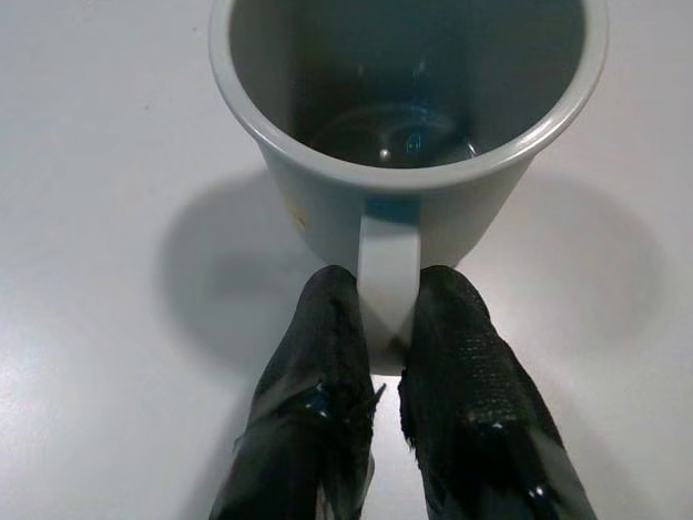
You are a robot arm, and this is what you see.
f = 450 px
(1) Tell me the distance between the camera and the point at (653, 103).
A) 20.9 cm
B) 11.9 cm
Solution: A
(2) Is the gap between the camera and the point at (625, 163) smaller than 10 cm?
A) No
B) Yes
Solution: A
(3) What's the range from the camera to the point at (215, 285)?
A) 16.9 cm
B) 10.4 cm
Solution: A
(4) Please estimate how far the point at (228, 264) lies from the point at (215, 285). [centimetres]
Solution: 0.9 cm.
(5) Which is farther away in this picture, the point at (228, 264) or the point at (257, 18)?
A) the point at (228, 264)
B) the point at (257, 18)
Solution: A
(6) what depth is the point at (220, 83) at
A) 4.7 cm
B) 9.0 cm
Solution: B
(7) How far from the camera would you say the point at (547, 274) is?
A) 24.3 cm
B) 17.1 cm
Solution: B
